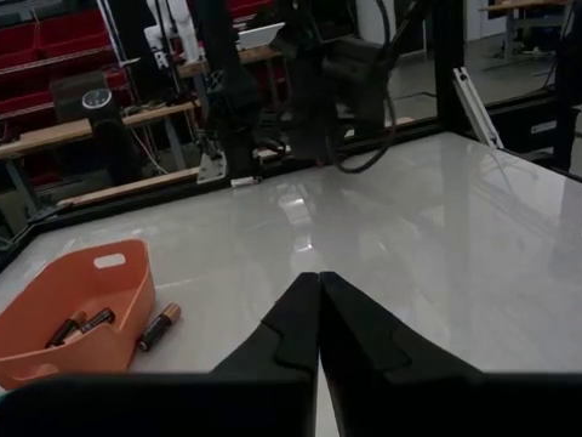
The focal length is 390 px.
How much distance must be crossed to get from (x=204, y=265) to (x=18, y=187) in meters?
3.27

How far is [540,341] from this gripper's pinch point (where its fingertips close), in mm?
232

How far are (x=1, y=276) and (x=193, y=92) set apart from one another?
2535 mm

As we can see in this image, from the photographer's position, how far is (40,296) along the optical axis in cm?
35.6

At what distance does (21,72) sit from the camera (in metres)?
3.25

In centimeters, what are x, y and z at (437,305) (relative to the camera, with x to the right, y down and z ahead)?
(11.7, 6.9, 31.6)

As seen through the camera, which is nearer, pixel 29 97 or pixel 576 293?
pixel 576 293

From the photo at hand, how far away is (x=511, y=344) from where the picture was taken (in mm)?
269

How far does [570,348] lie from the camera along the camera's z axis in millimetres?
256

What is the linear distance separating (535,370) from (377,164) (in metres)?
0.42

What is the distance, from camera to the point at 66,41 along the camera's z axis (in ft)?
10.75

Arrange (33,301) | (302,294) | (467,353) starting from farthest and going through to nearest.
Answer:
1. (33,301)
2. (467,353)
3. (302,294)

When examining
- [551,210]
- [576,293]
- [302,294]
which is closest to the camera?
[302,294]

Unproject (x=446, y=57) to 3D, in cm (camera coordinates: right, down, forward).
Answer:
(24.7, -25.5, 63.0)

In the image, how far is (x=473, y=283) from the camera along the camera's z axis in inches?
13.02

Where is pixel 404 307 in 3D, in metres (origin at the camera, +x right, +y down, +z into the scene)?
(0.092, 0.072, 0.320)

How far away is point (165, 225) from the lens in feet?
1.89

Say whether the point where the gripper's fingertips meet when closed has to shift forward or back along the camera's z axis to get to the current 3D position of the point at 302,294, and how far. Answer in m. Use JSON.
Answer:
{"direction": "back", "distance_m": 0.020}

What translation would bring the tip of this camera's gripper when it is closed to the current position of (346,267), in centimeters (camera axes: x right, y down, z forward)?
(4.7, 2.8, 27.8)

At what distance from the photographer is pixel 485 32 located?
4787mm

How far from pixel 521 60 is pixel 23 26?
4.91 m

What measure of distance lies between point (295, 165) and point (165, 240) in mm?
262

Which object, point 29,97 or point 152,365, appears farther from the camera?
point 29,97

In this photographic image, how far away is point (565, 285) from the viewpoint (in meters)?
0.31

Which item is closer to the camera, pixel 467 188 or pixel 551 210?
pixel 551 210

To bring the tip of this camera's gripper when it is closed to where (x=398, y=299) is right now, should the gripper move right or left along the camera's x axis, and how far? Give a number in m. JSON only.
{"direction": "right", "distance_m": 0.083}

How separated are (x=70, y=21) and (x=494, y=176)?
154.61 inches
